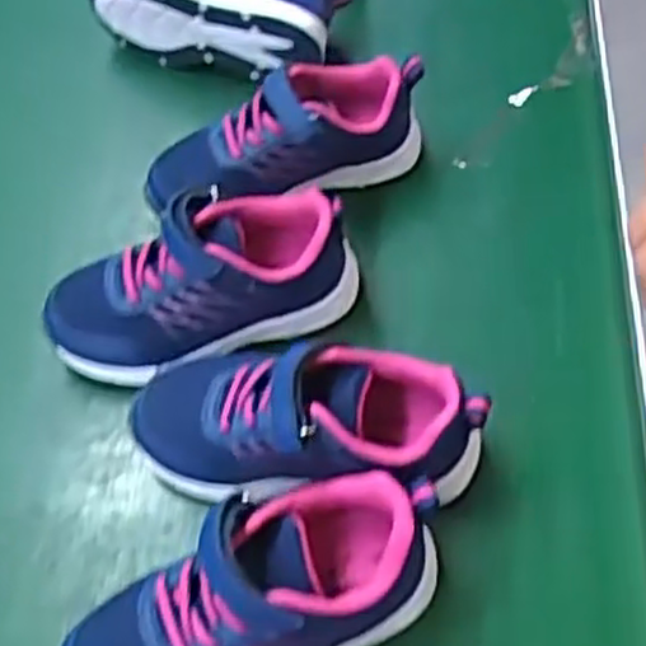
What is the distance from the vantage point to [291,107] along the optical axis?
1.732 ft

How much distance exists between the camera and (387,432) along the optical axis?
1.580ft

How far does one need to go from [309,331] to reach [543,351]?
14.3 cm

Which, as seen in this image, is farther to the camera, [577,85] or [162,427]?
[577,85]

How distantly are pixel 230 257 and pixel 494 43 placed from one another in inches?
15.51

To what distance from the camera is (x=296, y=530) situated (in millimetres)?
422

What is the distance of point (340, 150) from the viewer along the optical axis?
55.2 cm

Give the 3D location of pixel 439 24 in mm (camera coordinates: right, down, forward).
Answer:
(96, -247, 756)

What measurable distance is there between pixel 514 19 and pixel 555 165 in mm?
225

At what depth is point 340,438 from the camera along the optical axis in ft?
1.43

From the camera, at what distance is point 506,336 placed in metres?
0.56

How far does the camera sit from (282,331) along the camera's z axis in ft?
1.73

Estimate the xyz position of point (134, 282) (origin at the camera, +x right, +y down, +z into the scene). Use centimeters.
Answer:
(-9.9, -2.2, 50.2)

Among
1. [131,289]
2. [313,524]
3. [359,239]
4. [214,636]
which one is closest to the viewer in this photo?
[214,636]

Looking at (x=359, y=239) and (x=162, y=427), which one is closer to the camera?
(x=162, y=427)

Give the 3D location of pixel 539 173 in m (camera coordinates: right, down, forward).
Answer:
(0.140, -0.097, 0.596)

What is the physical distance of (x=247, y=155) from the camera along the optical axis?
1.785 feet

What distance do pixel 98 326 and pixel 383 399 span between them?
15.7 cm

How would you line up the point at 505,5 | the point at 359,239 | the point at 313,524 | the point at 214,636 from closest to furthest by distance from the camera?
1. the point at 214,636
2. the point at 313,524
3. the point at 359,239
4. the point at 505,5

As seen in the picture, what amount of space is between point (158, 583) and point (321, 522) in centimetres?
7.8

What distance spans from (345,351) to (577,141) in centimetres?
25.9

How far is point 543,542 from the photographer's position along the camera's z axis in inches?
19.25

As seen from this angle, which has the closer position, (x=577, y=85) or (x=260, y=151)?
(x=260, y=151)
